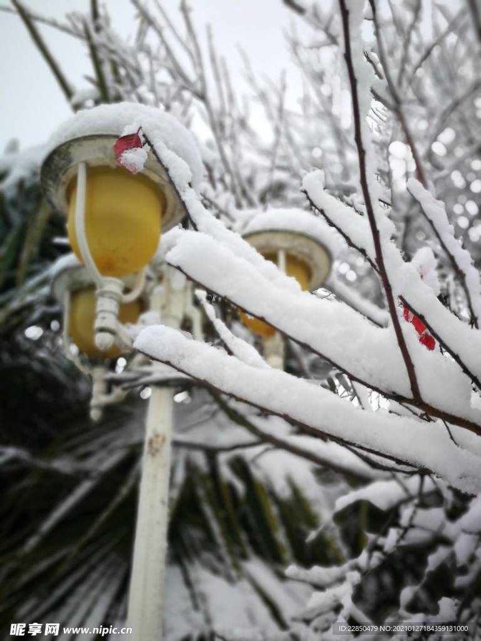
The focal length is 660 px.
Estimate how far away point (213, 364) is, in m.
0.994
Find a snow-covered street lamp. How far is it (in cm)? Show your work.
Position in the image: (292, 259)
Opposite edges: (270, 364), (298, 210)
Size in the image = sqrt((298 - 270)**2 + (364 - 210)**2) = 157 px
True size ~ 42.1 cm
Distance from the camera = focal length * true size / size in the image = 660 * 42.1 / 157 = 177.0 cm
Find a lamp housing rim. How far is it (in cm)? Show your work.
Position in the image: (98, 158)
Opposite edges: (46, 158), (183, 203)
Size in the image = sqrt((183 - 46)**2 + (203 - 158)**2) = 144 px
True size ~ 32.1 cm
Distance from the camera = focal length * true size / size in the image = 660 * 32.1 / 144 = 147.1 cm
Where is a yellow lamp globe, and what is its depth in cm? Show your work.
Position in the image: (117, 219)
Opposite edges: (112, 168), (124, 274)
Size in the image = sqrt((124 - 112)**2 + (274 - 168)**2) = 107 px
True size ~ 23.7 cm
Distance from the camera = focal length * true size / size in the image = 660 * 23.7 / 107 = 146.2 cm
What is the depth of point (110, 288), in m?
1.507
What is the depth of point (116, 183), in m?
1.463
